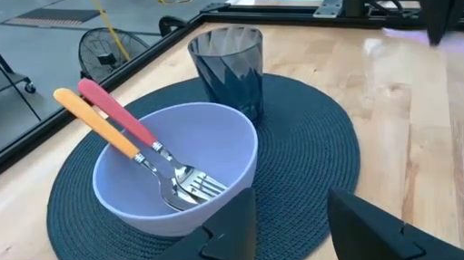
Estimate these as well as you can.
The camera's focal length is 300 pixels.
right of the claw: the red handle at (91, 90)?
No
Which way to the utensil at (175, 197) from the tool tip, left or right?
Going by the photo, left.
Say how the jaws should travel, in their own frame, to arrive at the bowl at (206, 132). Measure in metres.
Move 0.070 m left, 0.039 m down and 0.205 m forward.
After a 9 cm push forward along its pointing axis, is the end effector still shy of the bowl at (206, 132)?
Yes
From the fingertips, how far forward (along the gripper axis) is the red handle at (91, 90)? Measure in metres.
Roughly 0.189 m ahead of the tips.
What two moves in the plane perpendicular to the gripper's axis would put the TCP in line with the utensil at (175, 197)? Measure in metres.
Move 0.091 m left and 0.082 m down.
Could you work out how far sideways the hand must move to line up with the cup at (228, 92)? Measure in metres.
Looks like 0.051 m left.
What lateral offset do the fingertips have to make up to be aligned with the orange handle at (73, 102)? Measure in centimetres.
Around 18.3 cm left.
